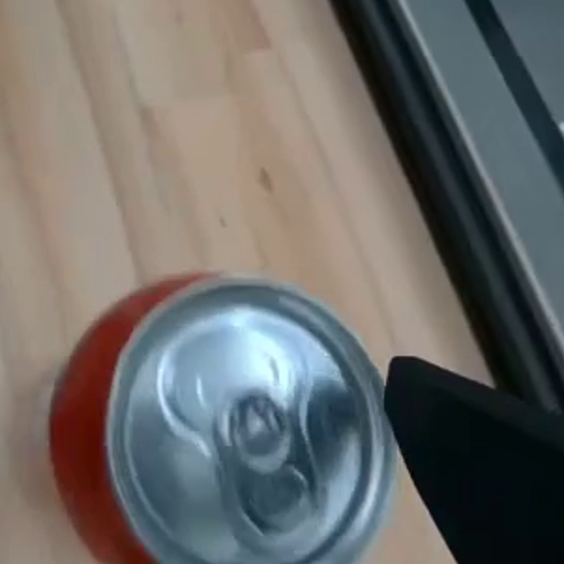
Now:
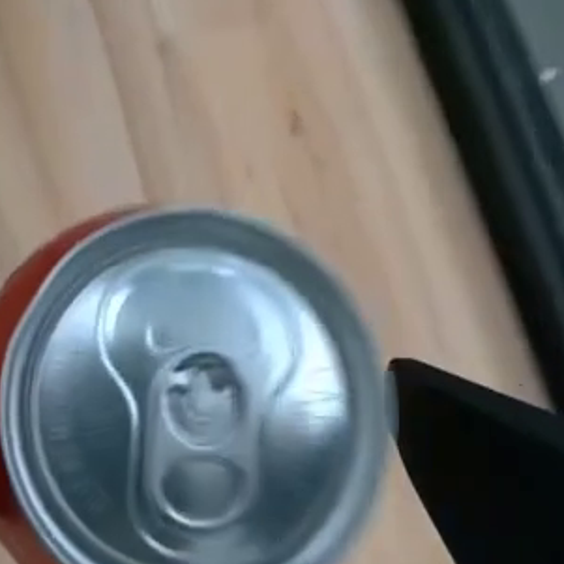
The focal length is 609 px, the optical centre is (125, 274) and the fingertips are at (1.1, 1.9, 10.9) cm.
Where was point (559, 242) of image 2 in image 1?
[510, 265]
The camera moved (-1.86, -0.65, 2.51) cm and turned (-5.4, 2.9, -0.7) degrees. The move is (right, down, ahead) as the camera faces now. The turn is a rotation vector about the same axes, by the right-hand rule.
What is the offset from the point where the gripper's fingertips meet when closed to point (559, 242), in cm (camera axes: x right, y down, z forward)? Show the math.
Same point in image 1: (510, 265)
Lens distortion: small
With the camera's turn undone = (510, 265) rotated by (5.4, -2.9, 0.7) degrees = (470, 213)
Shift in x = 470 - 559 = -89 px
Pixels from centre = 470 - 125 = 345 px
Depth = (focal length * move right - pixels from centre * move ahead) / shift = (609 * (-1.86) - 345 * 2.51) / (-89) = (-1132.74 - 865.95) / (-89) = -1998.69 / (-89) = 22.5 cm
Right of the camera ~ 16.2 cm
Down from the camera ~ -1.2 cm
Offset = (right, down, depth) - fingertips = (16.2, -1.2, 22.5) - (1.1, 1.9, 10.9) = (15.1, -3.1, 11.6) cm
Between the fingers? no
